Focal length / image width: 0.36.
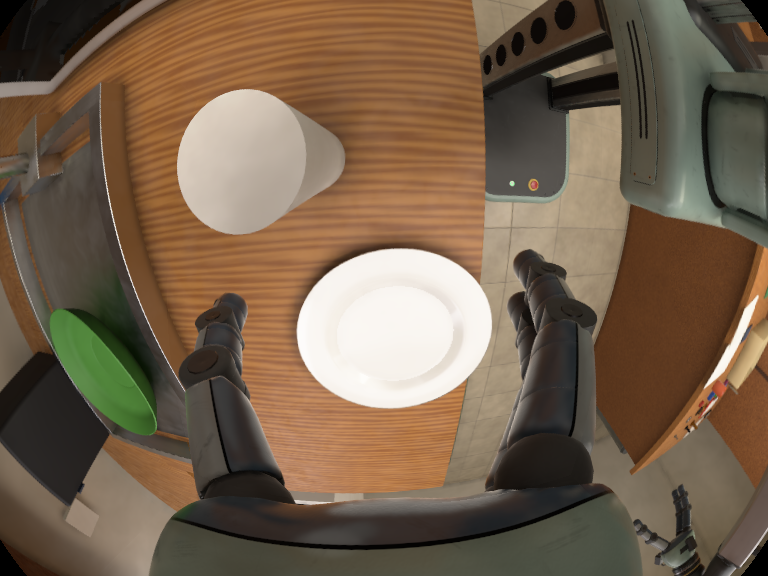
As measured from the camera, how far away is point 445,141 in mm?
263

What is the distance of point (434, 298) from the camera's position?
340mm

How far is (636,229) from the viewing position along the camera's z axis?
117.2 cm

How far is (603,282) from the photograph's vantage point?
1.423 m

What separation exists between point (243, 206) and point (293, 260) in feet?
0.675

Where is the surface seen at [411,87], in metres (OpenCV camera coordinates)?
(0.029, -0.209, 0.235)

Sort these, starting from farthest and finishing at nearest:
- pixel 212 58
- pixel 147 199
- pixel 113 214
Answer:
pixel 147 199
pixel 113 214
pixel 212 58

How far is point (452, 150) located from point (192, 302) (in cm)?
39.6

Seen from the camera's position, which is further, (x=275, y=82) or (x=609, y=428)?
(x=609, y=428)

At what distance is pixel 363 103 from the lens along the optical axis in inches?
9.53

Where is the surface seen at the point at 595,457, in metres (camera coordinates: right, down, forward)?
(2.653, 2.126, 2.282)

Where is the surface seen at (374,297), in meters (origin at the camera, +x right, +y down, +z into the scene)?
(-0.012, 0.012, 0.336)

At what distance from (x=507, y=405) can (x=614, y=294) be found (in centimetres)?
115.0

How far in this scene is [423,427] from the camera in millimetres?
468

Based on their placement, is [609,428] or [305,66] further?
[609,428]

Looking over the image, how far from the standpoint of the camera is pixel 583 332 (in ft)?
0.197

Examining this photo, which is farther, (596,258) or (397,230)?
(596,258)

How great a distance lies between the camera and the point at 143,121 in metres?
0.215

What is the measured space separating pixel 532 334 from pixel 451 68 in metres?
0.283

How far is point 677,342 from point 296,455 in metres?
1.835

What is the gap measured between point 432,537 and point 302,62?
34.3cm

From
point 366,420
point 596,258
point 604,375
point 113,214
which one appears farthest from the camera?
point 604,375

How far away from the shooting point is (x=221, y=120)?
0.095 m
